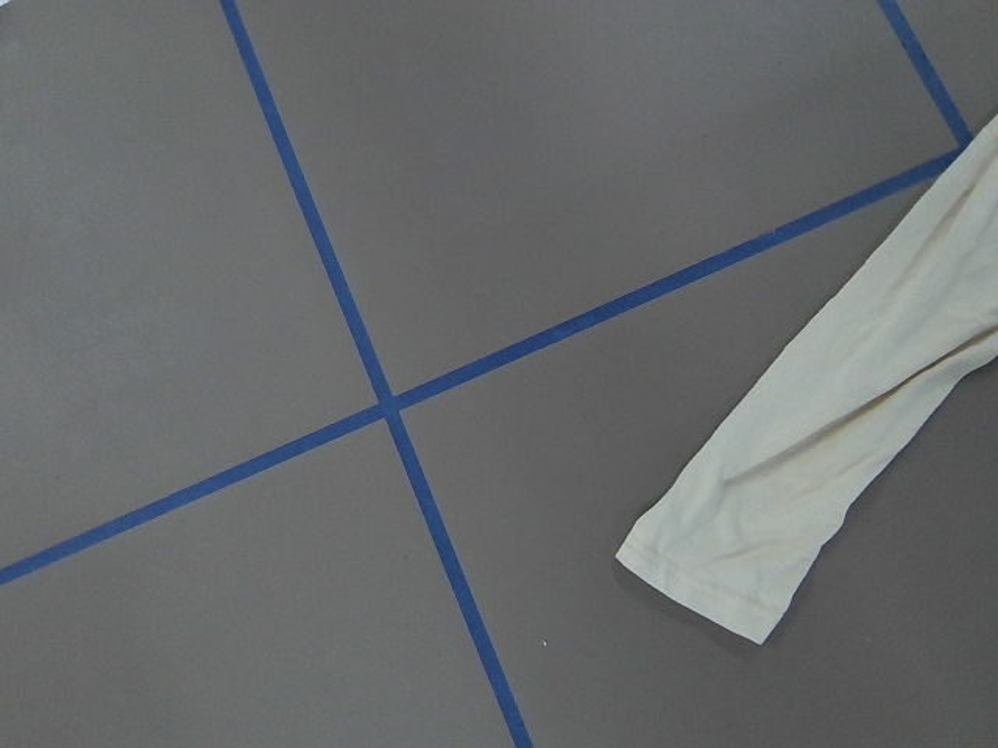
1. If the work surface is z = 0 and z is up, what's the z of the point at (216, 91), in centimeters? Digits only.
0.0
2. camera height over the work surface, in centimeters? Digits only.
45.6
